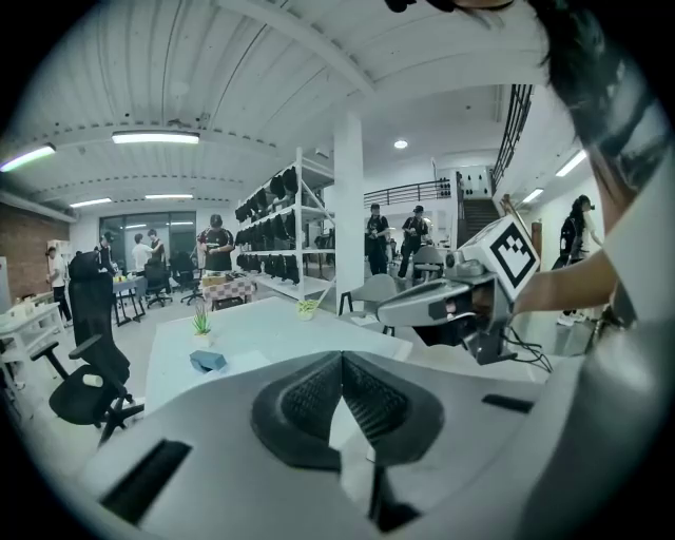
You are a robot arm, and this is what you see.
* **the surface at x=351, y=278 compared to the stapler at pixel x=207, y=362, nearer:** the stapler at pixel x=207, y=362
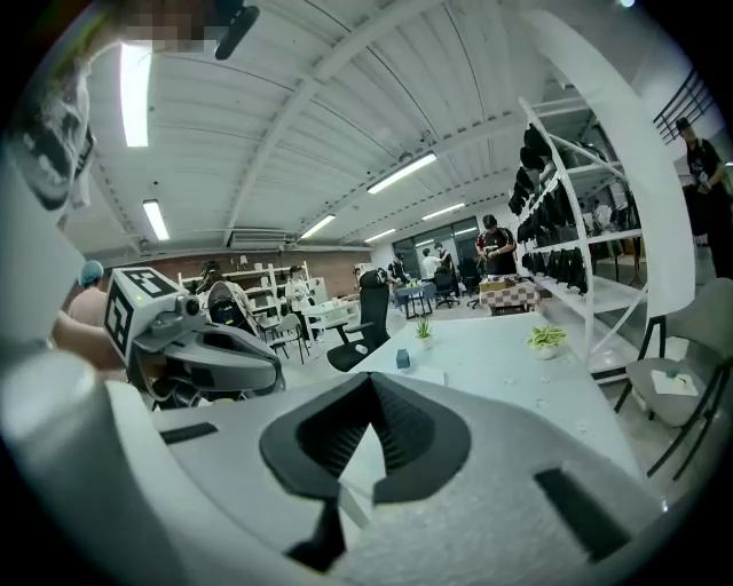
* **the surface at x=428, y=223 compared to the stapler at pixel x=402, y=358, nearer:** the stapler at pixel x=402, y=358
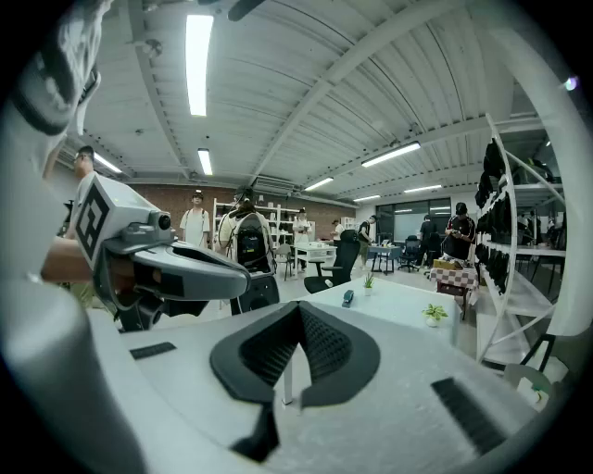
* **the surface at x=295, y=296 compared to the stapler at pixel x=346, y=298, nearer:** the stapler at pixel x=346, y=298
